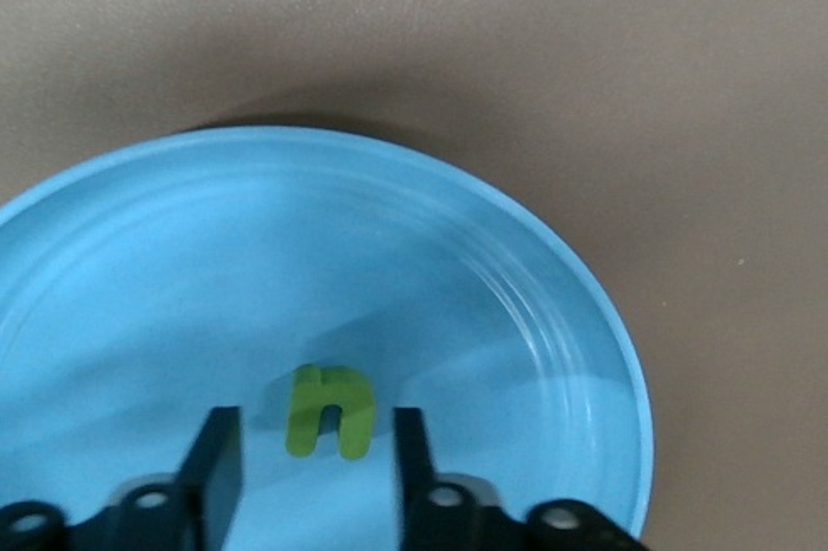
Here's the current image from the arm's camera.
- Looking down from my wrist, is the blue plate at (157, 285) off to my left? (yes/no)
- yes
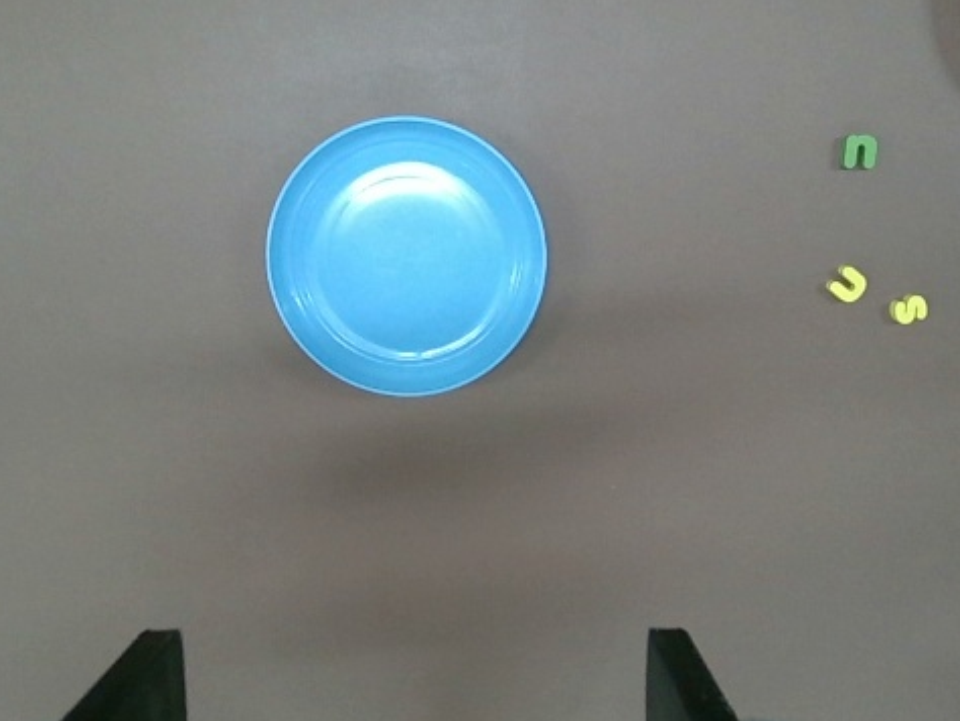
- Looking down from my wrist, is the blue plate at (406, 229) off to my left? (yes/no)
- yes
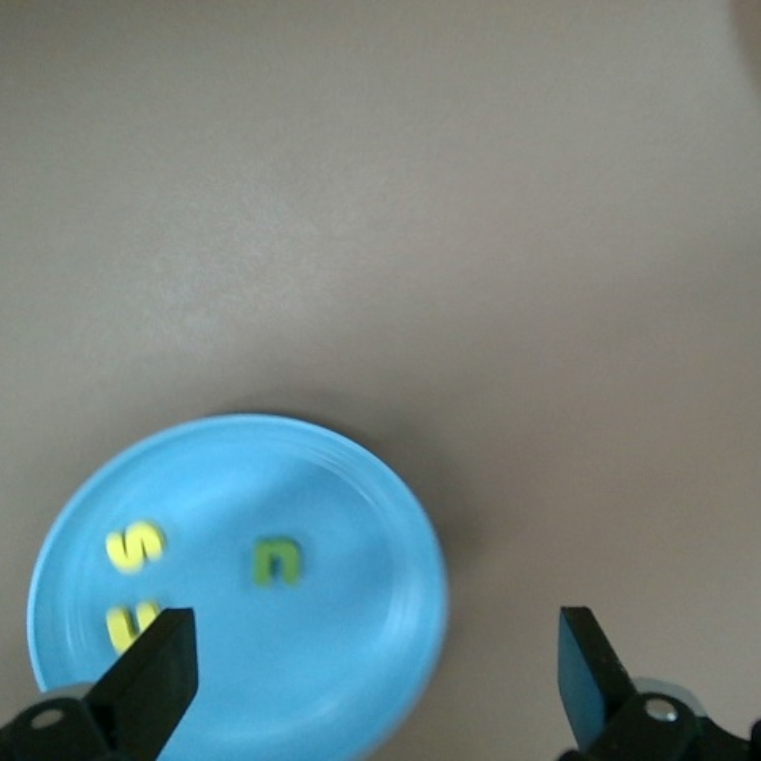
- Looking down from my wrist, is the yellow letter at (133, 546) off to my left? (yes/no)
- yes
